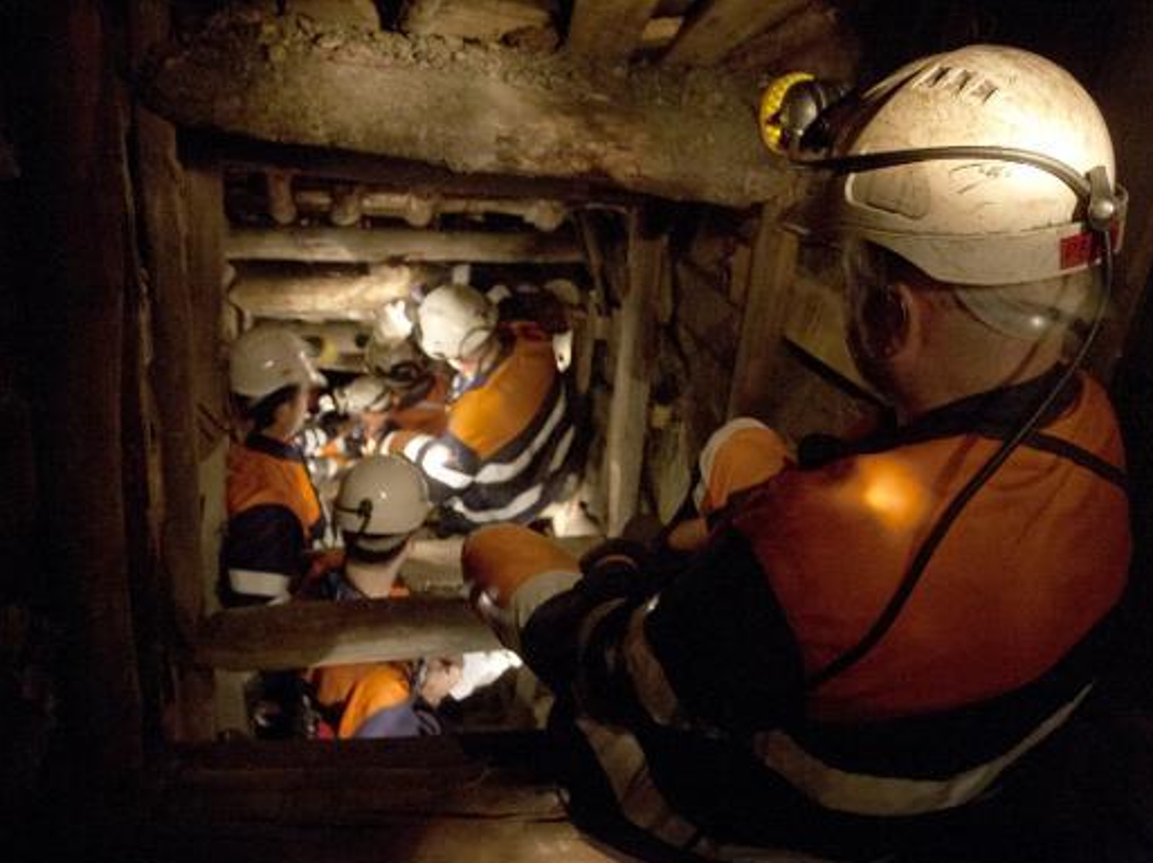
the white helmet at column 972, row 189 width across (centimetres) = 22.0
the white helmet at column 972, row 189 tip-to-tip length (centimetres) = 30.9
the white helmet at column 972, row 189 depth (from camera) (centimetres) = 83.5
